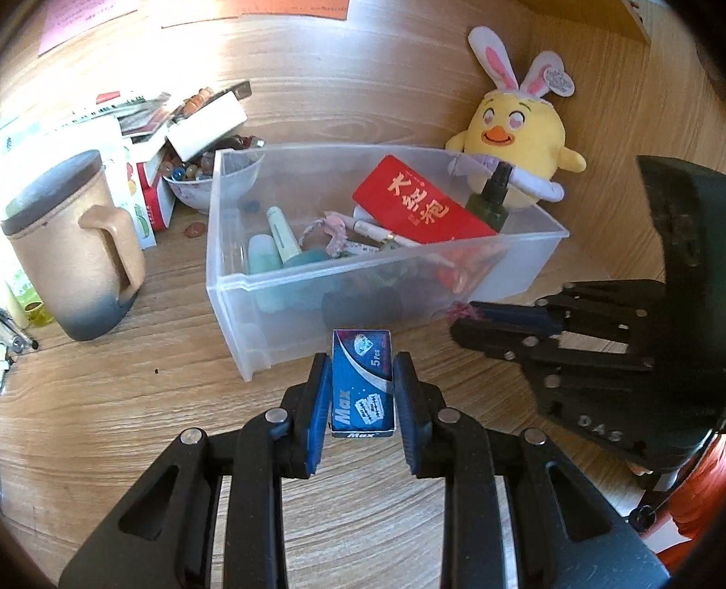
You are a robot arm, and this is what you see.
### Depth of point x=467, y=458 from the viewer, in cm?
Approx. 6 cm

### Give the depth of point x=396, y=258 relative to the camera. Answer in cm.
Approx. 13 cm

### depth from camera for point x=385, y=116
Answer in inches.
Approx. 13 in

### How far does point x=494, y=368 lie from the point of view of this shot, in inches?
Approx. 7 in

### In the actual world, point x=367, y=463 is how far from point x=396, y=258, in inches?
Approx. 4 in

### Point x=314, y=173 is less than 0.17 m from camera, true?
No

